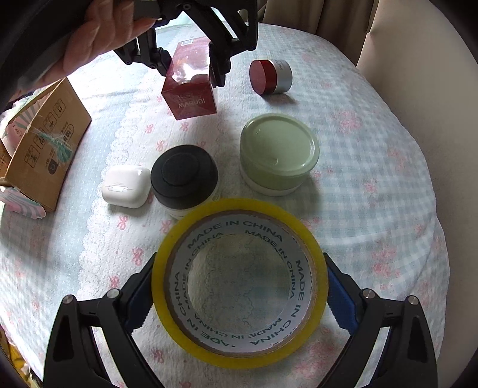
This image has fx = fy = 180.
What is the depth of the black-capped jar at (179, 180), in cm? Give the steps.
Actual size ~ 4.9 cm
Opposite edges: (155, 197), (212, 158)
Size in the image = sqrt((212 - 155)**2 + (197 - 158)**2) = 69 px
Distance = focal length * actual size / size in the image = 180 * 4.9 / 69 = 12.8 cm
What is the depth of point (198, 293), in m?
0.128
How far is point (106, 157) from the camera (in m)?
0.178
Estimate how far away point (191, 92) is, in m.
0.118
